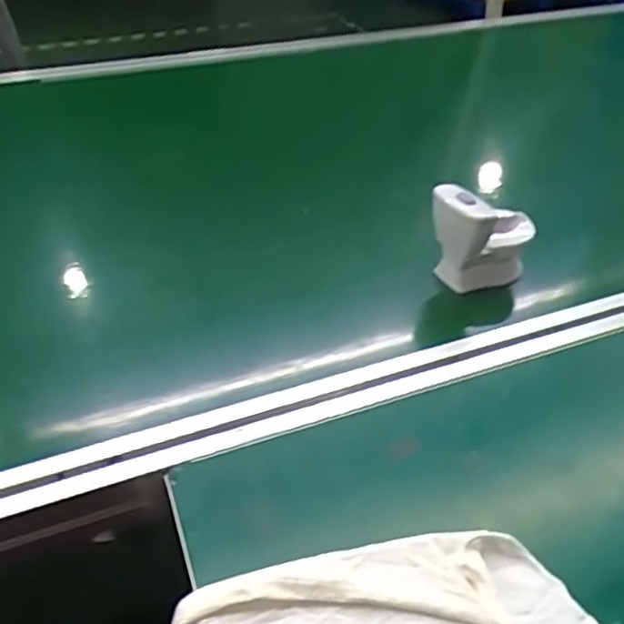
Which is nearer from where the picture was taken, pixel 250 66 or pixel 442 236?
pixel 442 236

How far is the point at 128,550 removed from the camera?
79.5cm

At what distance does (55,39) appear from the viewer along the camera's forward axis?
7.116ft

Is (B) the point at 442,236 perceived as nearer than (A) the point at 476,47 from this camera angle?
Yes

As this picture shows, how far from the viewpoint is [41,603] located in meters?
0.79

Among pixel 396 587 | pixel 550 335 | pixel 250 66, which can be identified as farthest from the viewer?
pixel 250 66

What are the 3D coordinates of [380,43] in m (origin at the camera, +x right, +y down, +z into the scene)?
(0.125, -0.488, 1.128)

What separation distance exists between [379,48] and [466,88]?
0.28m

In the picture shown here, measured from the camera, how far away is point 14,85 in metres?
0.96

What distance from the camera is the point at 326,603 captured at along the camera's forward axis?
1.212 feet

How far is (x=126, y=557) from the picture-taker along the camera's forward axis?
79.9cm

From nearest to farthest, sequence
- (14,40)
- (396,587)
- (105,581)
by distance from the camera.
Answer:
1. (396,587)
2. (105,581)
3. (14,40)

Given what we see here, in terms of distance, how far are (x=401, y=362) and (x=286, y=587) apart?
0.714 feet

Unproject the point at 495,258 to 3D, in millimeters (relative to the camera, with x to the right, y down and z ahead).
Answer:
(173, -50, 585)

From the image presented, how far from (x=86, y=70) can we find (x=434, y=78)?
67.3 centimetres

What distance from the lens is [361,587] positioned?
37.3 cm

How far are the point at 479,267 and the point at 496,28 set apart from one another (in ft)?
2.89

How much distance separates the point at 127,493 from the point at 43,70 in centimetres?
78.5

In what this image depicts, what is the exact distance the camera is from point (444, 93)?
1.31 metres

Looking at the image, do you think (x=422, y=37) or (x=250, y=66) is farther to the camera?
(x=422, y=37)

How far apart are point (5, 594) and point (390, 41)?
105.6 cm

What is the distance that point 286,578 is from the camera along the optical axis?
0.37 m

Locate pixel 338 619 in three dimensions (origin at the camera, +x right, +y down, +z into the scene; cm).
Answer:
(1.6, 18.0, 36.4)
